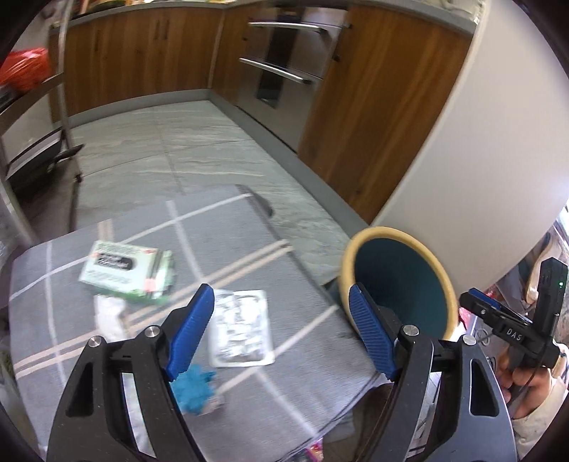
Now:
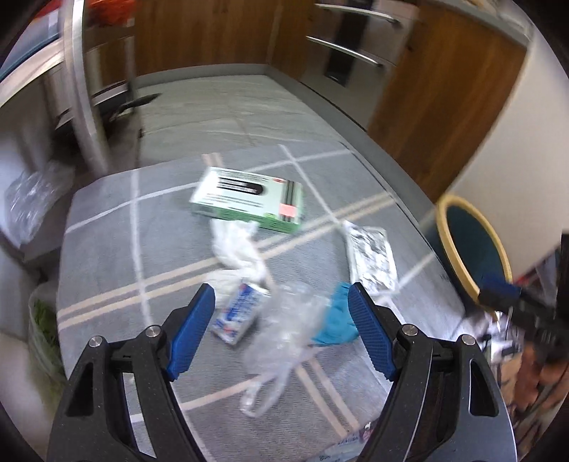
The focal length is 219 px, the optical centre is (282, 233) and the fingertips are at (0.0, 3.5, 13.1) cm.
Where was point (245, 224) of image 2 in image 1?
[116, 301]
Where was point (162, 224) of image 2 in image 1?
[66, 298]
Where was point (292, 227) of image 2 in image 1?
[157, 301]
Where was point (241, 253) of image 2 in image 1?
[112, 330]
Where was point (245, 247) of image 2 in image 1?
[114, 325]
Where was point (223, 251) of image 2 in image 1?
[99, 327]
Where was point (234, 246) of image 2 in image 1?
[106, 323]
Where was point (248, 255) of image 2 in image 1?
[117, 332]
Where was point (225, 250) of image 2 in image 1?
[101, 326]
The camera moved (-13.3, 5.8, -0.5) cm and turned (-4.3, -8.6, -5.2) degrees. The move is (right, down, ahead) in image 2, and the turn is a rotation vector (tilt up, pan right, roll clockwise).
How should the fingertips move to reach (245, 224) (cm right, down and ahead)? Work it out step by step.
Match in image 1: (116, 301)
Lens distortion: too large to triangulate
Depth ≈ 23.5 cm
Right of the camera = (x − centre x) × depth ÷ focal length = (245 − 282) × 23.5 ÷ 219 = -4.0 cm
Down from the camera = (y − centre y) × depth ÷ focal length = (224 − 233) × 23.5 ÷ 219 = -1.0 cm
Offset = (right, down, depth) − fingertips = (-4.0, -1.0, 23.5) − (0.0, 3.5, 13.1) = (-4.0, -4.5, 10.4) cm
Is that point where the fingertips would close? no
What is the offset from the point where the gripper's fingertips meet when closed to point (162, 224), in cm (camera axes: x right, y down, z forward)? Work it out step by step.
Match in image 1: (66, 298)
Lens distortion: too large to triangulate
Depth ≈ 22.8 cm
Right of the camera ≈ -13.9 cm
Down from the camera ≈ -1.0 cm
Offset = (right, down, depth) − fingertips = (-13.9, -1.0, 22.8) − (0.0, 3.5, 13.1) = (-13.9, -4.5, 9.7) cm
Is that point where the fingertips would close? no
